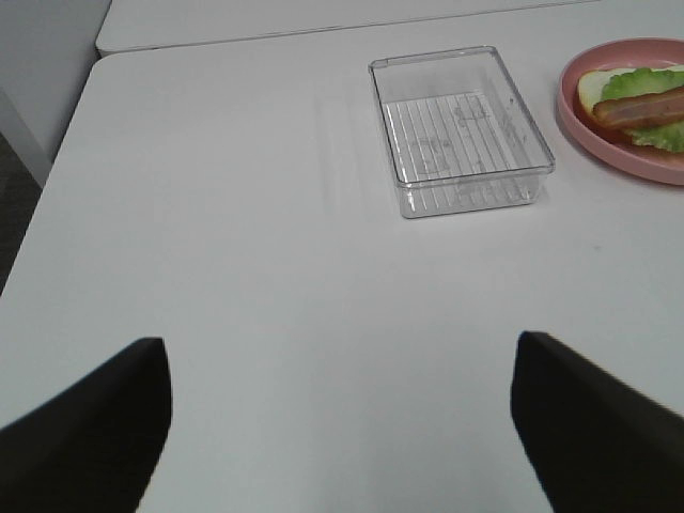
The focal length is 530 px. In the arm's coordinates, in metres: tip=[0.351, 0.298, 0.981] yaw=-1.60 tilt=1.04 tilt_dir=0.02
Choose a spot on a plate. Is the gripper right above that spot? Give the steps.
Plate: pixel (647, 162)
Going straight down, the gripper lands: below the picture
Error right in the picture ≈ 0.257 m
Error up in the picture ≈ 0.288 m
Picture right, in the arm's axes = (cos(yaw), sin(yaw)) = (cos(-1.60), sin(-1.60)) = (-0.029, -1.000)
Picture up, in the arm's axes = (-sin(yaw), cos(yaw)) = (1.000, -0.029)
Move = error right × picture right + error up × picture up = 0.257 × (-0.029, -1.000) + 0.288 × (1.000, -0.029) = (0.281, -0.265) m
Target = tip + move = (0.351, 0.298) + (0.281, -0.265) = (0.632, 0.033) m
Length of the move = √(0.281² + (-0.265)²) = 0.386 m
Lined up (within 0.02 m)? 0.386 ≥ 0.02, so no
